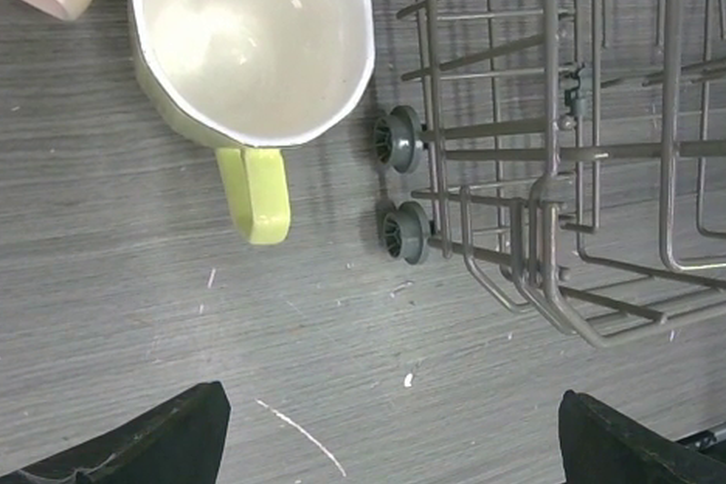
end effector tip to the mug at (253, 42) distance (inches):
9
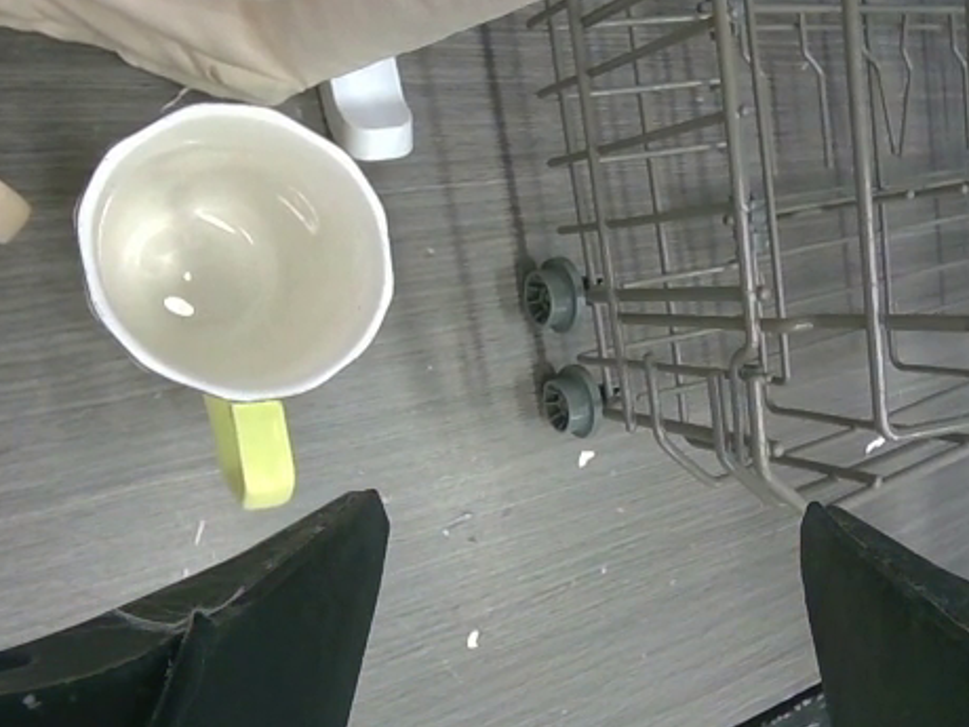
end effector tip to the mug at (234, 247) distance (inches):
9
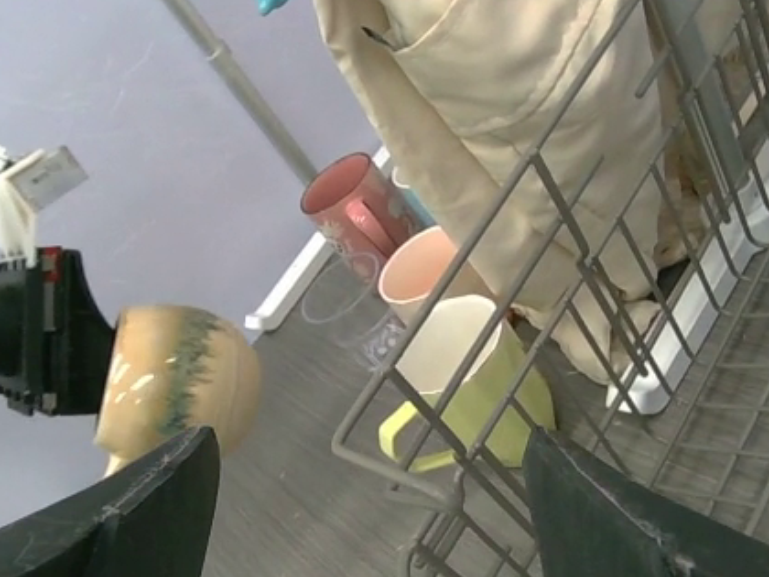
end effector tip to the mug at (456, 321) distance (inches):
14
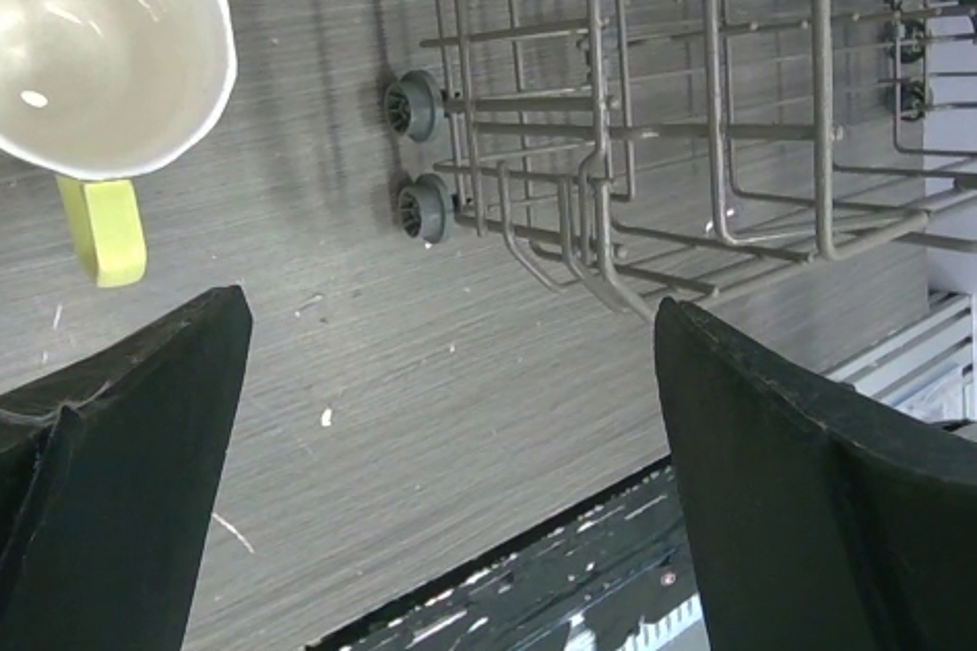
end effector tip to the mug at (81, 23) distance (inches):
10
